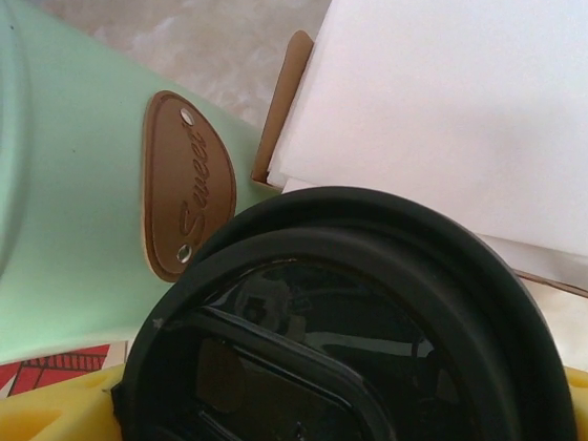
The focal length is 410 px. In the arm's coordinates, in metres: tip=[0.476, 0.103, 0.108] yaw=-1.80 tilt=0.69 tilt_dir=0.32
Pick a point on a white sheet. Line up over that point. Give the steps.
White sheet: pixel (504, 108)
Going straight down, the gripper lands at: (338, 384)
Gap right in the image ≈ 0.037 m
Gap up in the image ≈ 0.078 m
Image right, in the arm's axes = (cos(yaw), sin(yaw)) = (cos(-1.80), sin(-1.80)) = (-0.227, -0.974)
Image up, in the arm's axes = (-sin(yaw), cos(yaw)) = (0.974, -0.227)
Move = gap right × image right + gap up × image up = 0.037 × (-0.227, -0.974) + 0.078 × (0.974, -0.227) = (0.068, -0.054) m
Goal = tip + move = (0.476, 0.103) + (0.068, -0.054) = (0.544, 0.049) m
Distance to move = √(0.068² + (-0.054)²) = 0.087 m
Lined up to begin with (within 0.02 m)? 0.087 ≥ 0.02, so no
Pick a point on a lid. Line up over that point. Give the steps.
Lid: pixel (347, 329)
Going straight down, the gripper lands at: (338, 384)
Gap right in the image ≈ 0.012 m
Gap up in the image ≈ 0.015 m
Image right, in the arm's axes = (cos(yaw), sin(yaw)) = (cos(-1.80), sin(-1.80)) = (-0.227, -0.974)
Image up, in the arm's axes = (-sin(yaw), cos(yaw)) = (0.974, -0.227)
Move = gap right × image right + gap up × image up = 0.012 × (-0.227, -0.974) + 0.015 × (0.974, -0.227) = (0.012, -0.015) m
Goal = tip + move = (0.476, 0.103) + (0.012, -0.015) = (0.488, 0.088) m
Distance to move = √(0.012² + (-0.015)²) = 0.019 m
Lined up to begin with (within 0.02 m)? 0.019 < 0.02, so yes
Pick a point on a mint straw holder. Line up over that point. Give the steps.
Mint straw holder: pixel (74, 183)
Going straight down, the gripper lands at: (338, 384)
Gap right in the image ≈ -0.050 m
Gap up in the image ≈ 0.045 m
Image right, in the arm's axes = (cos(yaw), sin(yaw)) = (cos(-1.80), sin(-1.80)) = (-0.227, -0.974)
Image up, in the arm's axes = (-sin(yaw), cos(yaw)) = (0.974, -0.227)
Move = gap right × image right + gap up × image up = -0.050 × (-0.227, -0.974) + 0.045 × (0.974, -0.227) = (0.055, 0.038) m
Goal = tip + move = (0.476, 0.103) + (0.055, 0.038) = (0.531, 0.141) m
Distance to move = √(0.055² + 0.038²) = 0.067 m
Lined up to begin with (within 0.02 m)? 0.067 ≥ 0.02, so no
